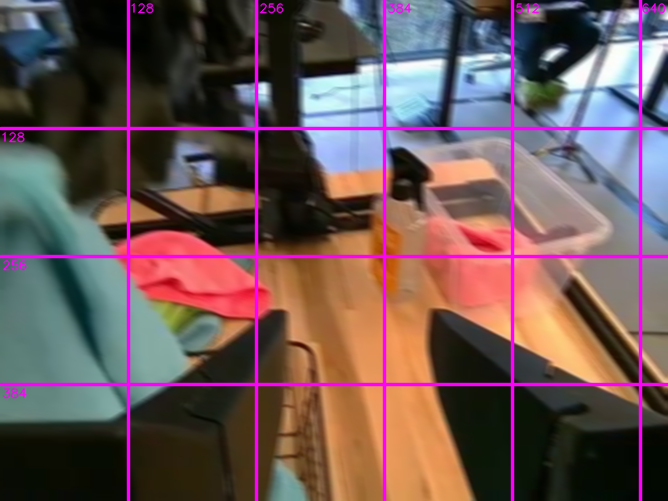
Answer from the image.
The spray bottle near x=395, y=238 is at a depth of 23 in.
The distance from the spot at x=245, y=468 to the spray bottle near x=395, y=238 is 21 in.
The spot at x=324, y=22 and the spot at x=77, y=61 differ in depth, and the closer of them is the spot at x=77, y=61.
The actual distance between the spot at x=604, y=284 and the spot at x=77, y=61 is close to 82 in.
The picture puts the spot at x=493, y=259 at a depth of 20 in.
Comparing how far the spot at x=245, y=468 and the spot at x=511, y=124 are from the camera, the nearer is the spot at x=245, y=468.
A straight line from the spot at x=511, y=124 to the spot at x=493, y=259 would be 107 in long.
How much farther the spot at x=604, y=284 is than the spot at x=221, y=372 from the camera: 71 in.
